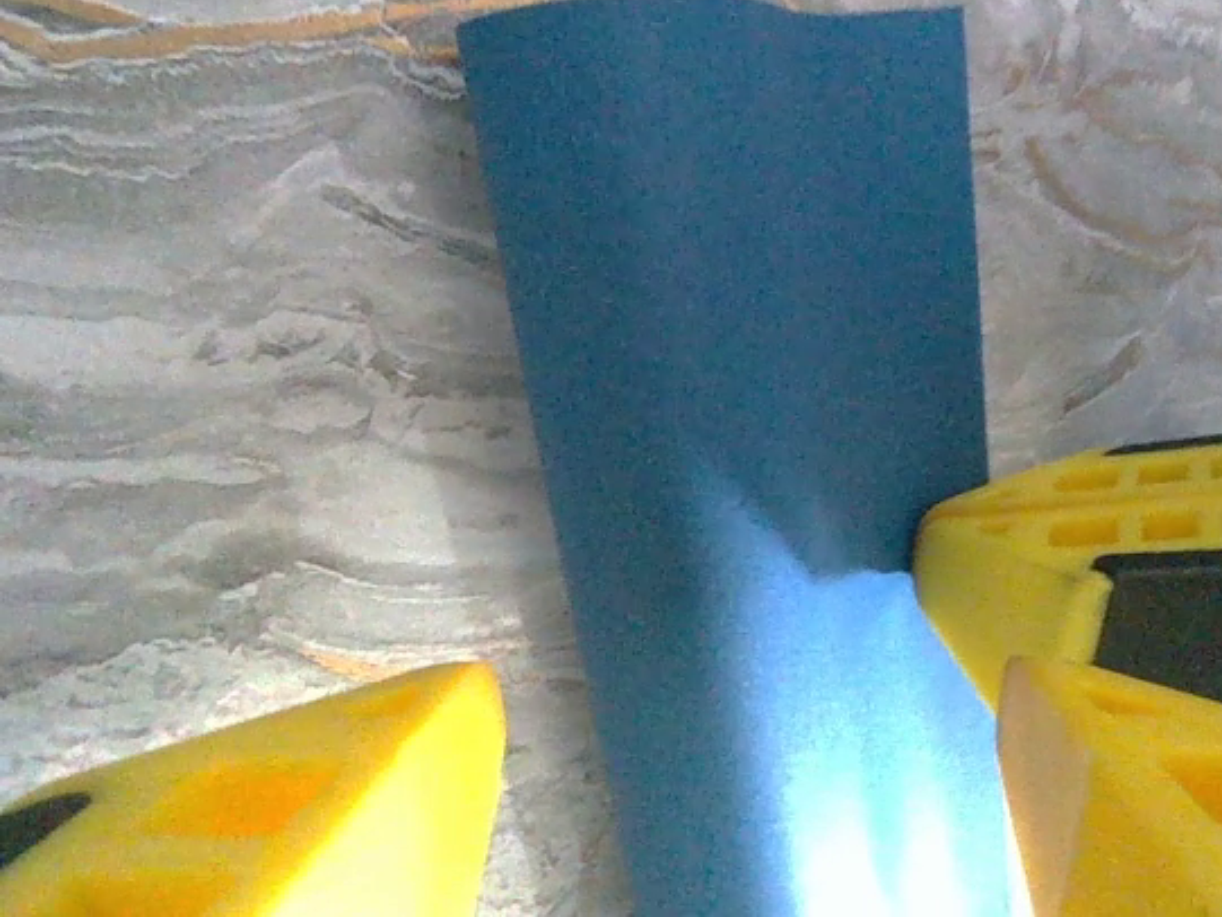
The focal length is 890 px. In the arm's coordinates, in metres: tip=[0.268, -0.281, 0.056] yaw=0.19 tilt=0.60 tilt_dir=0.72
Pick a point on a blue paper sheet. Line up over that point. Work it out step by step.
Blue paper sheet: pixel (730, 193)
Going straight down, the gripper lands at: (642, 617)
Offset right in the image ≈ 0.011 m
Offset up in the image ≈ 0.055 m
Image right, in the arm's axes = (cos(yaw), sin(yaw)) = (cos(0.19), sin(0.19)) = (0.982, 0.189)
Image up, in the arm's axes = (-sin(yaw), cos(yaw)) = (-0.189, 0.982)
Move = offset right × image right + offset up × image up = 0.011 × (0.982, 0.189) + 0.055 × (-0.189, 0.982) = (0.000, 0.056) m
Target = tip + move = (0.268, -0.281) + (0.000, 0.056) = (0.268, -0.225) m
Distance to move = √(0.000² + 0.056²) = 0.056 m
Lined up to begin with (within 0.02 m)? 0.056 ≥ 0.02, so no
